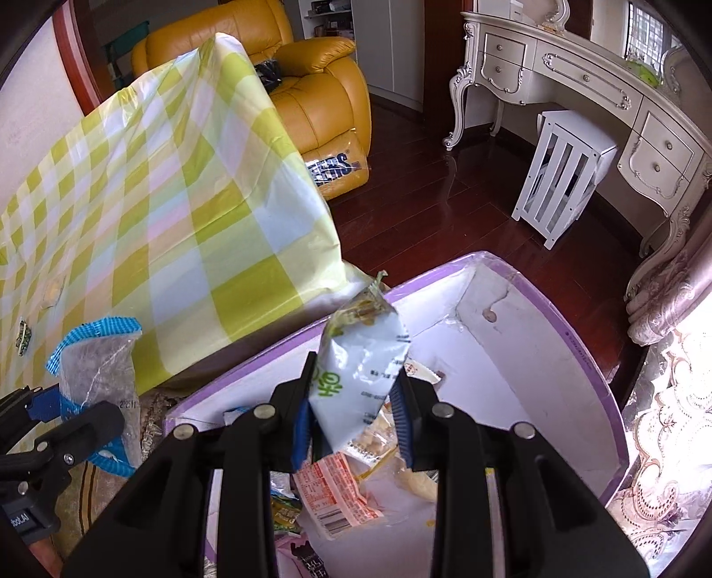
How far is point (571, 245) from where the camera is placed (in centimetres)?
89.8

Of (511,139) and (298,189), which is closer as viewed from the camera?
(298,189)

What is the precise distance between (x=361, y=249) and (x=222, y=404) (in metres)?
0.816

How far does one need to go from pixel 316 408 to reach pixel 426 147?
1.518m

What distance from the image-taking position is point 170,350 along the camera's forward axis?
6.26 inches

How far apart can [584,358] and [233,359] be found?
0.877ft

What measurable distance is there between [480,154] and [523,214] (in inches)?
22.10

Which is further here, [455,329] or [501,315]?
[455,329]

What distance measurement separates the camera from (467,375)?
0.266m

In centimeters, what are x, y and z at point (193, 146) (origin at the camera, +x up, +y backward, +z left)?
(18.6, -26.6, 20.5)

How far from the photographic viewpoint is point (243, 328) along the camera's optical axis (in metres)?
0.171

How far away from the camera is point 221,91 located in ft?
0.685

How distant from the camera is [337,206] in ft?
3.556

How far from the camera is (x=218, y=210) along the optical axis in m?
0.224

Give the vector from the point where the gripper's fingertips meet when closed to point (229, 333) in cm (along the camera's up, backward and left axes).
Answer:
(1.0, -3.8, 8.4)

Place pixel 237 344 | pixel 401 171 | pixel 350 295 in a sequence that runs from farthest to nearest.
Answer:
pixel 401 171 → pixel 350 295 → pixel 237 344

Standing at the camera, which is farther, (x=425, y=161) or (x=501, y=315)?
(x=425, y=161)

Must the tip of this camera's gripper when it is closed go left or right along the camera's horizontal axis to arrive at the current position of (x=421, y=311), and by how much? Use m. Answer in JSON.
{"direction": "right", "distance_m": 0.058}

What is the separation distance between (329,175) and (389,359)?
94.6cm

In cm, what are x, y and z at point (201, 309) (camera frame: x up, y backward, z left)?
(-1.2, -17.3, 10.9)

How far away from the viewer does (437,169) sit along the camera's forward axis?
3.889 feet

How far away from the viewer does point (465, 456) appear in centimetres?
5.7

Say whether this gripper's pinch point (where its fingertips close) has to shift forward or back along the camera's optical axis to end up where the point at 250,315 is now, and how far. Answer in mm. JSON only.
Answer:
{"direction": "forward", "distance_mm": 43}

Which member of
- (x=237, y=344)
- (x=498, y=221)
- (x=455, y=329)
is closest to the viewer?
(x=237, y=344)

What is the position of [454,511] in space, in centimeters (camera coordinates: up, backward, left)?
(-4.6, -4.1, -2.1)

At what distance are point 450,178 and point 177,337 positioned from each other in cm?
126.9

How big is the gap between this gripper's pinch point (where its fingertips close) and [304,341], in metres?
0.070
